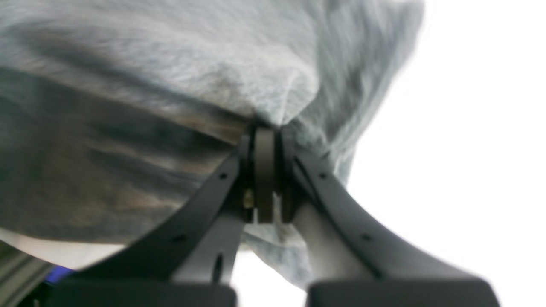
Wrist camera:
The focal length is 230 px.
Between the surface at <359, 253> and the surface at <111, 267>, the distance is 53 millimeters.
The Euclidean distance from the surface at <166, 257> to the surface at <384, 249> measures 49 millimeters.
The estimated depth of the surface at <359, 253> from the camera is 53 millimeters.
The surface at <384, 249> appears at a camera distance of 54 millimeters.
In this image, the depth of the surface at <111, 267> is roughly 48 millimeters.
The distance from the camera to the surface at <166, 257> is 51 millimeters.
